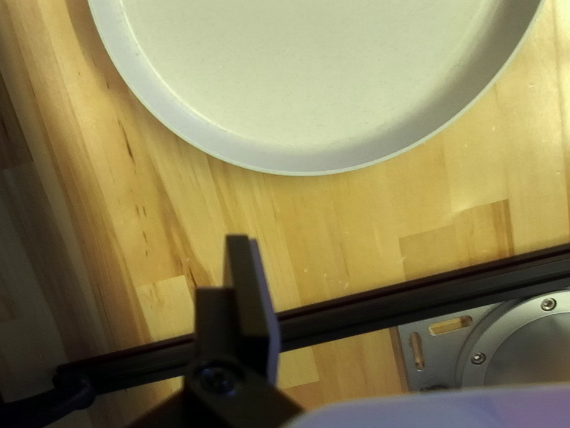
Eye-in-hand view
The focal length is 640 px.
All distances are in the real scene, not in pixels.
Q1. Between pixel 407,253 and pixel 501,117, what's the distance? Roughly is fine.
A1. 4 inches.

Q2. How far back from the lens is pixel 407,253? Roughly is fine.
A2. 17 inches.

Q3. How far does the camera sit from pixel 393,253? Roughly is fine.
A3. 17 inches.

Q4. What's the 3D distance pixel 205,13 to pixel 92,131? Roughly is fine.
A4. 4 inches.

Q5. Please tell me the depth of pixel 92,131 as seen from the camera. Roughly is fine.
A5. 15 inches.

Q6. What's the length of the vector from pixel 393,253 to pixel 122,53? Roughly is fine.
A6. 8 inches.

